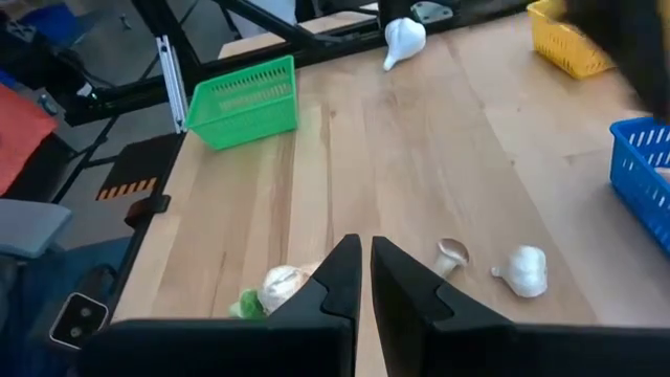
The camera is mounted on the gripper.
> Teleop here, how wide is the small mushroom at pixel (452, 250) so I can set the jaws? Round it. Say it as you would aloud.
one inch
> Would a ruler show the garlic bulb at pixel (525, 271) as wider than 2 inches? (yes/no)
no
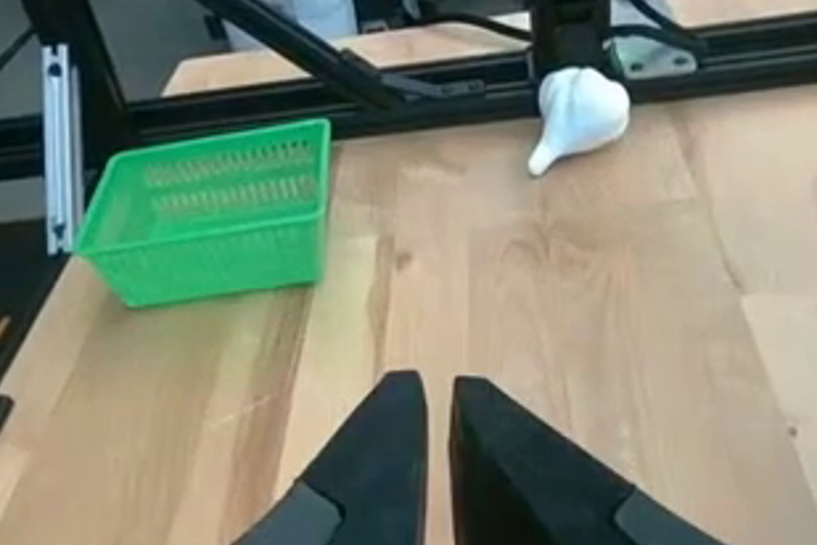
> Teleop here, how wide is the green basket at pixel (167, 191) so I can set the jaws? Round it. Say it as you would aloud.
six inches
